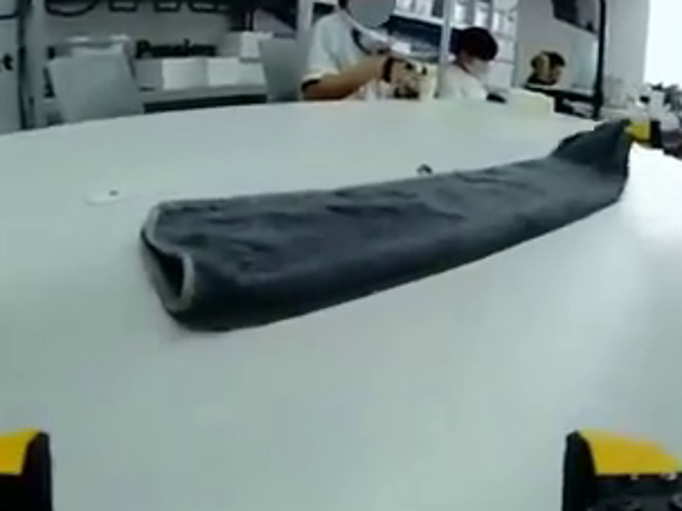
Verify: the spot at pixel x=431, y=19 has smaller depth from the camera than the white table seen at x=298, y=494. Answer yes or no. No
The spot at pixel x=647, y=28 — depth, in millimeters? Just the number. 4640
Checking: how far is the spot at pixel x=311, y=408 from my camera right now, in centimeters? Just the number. 20.4
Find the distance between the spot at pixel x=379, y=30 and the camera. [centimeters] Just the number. 176.4
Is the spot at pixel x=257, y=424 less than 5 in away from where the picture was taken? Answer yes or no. No
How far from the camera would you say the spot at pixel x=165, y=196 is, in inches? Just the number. 17.9
